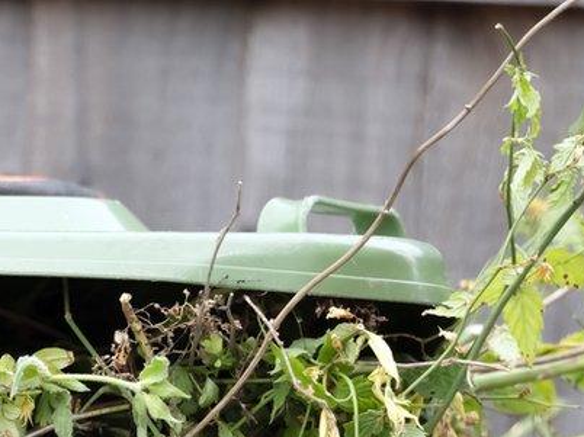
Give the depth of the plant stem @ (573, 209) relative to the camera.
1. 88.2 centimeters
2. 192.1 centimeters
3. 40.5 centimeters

1

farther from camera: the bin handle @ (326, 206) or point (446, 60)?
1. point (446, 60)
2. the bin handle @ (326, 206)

1

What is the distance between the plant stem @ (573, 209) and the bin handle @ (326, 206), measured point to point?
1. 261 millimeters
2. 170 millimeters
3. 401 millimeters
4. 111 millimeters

2

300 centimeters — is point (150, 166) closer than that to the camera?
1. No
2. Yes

2

